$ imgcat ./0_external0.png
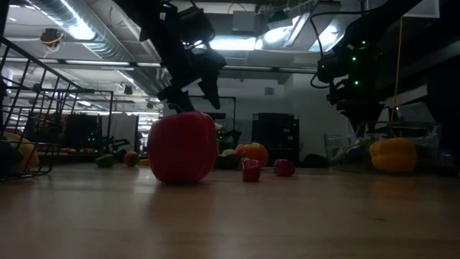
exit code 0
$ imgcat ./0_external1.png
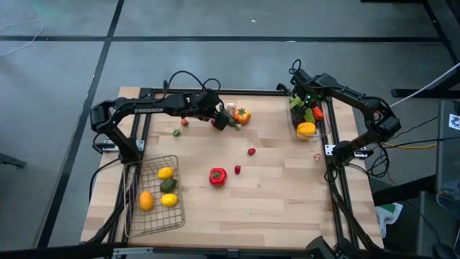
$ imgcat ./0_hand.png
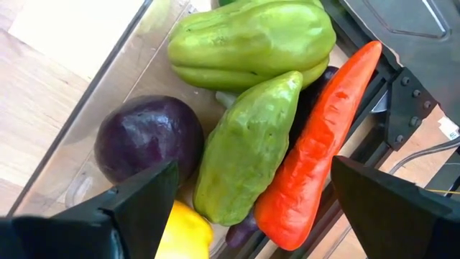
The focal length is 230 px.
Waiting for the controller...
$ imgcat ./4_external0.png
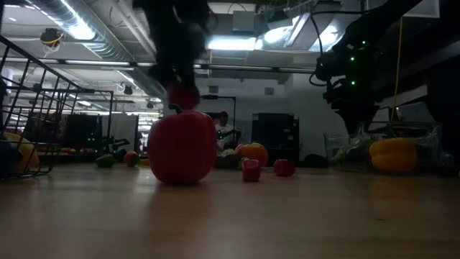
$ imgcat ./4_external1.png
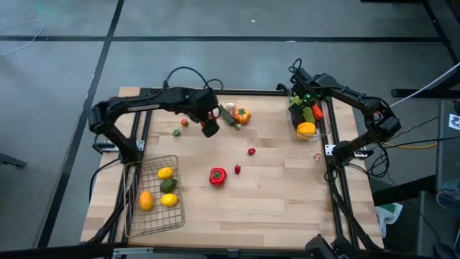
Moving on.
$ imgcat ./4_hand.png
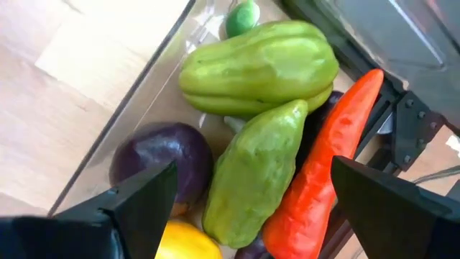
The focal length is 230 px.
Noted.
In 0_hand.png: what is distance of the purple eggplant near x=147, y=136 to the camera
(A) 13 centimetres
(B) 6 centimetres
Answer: (A)
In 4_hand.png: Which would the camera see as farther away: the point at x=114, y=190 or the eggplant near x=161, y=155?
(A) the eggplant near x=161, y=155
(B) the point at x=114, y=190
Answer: (A)
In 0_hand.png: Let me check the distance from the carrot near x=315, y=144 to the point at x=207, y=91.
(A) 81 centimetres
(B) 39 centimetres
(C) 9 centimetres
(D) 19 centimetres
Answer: (C)
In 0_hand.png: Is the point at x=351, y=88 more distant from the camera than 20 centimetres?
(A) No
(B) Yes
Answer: (A)
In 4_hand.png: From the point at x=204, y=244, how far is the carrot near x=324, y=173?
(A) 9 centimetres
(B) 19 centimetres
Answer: (A)
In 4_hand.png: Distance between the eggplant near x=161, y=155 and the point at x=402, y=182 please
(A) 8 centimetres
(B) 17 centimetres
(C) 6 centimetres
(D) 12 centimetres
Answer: (D)
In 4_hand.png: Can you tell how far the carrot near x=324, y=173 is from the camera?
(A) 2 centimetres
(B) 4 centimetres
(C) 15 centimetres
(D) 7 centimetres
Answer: (C)
